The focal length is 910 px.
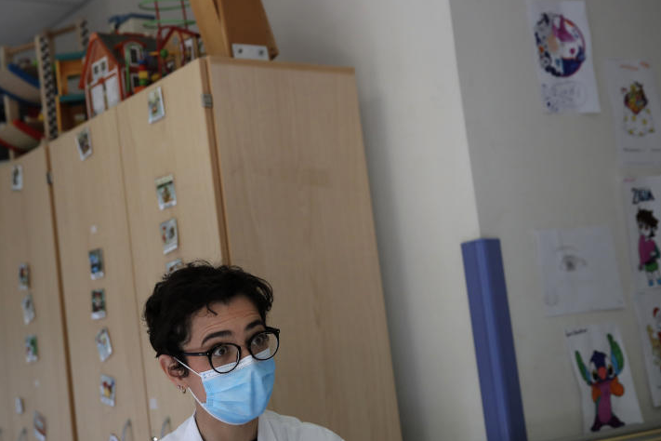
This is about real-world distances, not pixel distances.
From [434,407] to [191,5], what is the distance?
140cm

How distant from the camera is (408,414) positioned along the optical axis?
2749mm

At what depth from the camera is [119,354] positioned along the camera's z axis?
9.54 feet

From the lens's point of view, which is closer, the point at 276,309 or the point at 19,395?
the point at 276,309

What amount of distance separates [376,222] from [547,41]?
740mm

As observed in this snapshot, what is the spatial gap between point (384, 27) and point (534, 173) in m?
0.63

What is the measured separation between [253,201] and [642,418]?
50.6 inches

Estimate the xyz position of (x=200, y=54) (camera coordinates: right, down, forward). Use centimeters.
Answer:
(-43, -55, 302)

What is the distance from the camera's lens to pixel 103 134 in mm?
2981

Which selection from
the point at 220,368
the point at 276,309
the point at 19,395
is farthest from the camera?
the point at 19,395

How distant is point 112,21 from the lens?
3.43 metres

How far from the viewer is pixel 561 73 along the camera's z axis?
9.00 ft

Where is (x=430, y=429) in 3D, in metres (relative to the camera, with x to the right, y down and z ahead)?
(0.29, 0.61, 2.67)

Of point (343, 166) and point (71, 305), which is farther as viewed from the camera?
point (71, 305)

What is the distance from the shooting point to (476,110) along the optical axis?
2.55 metres

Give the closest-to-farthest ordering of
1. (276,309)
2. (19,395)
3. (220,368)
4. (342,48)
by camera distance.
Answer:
(220,368) < (276,309) < (342,48) < (19,395)

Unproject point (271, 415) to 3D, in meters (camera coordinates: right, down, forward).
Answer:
(-0.13, 0.44, 2.04)

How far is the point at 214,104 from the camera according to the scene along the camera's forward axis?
8.21 ft

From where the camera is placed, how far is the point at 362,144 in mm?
2745

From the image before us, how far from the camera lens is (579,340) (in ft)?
8.53

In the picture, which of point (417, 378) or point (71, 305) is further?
point (71, 305)

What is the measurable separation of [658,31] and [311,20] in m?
1.12

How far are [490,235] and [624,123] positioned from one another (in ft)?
2.16
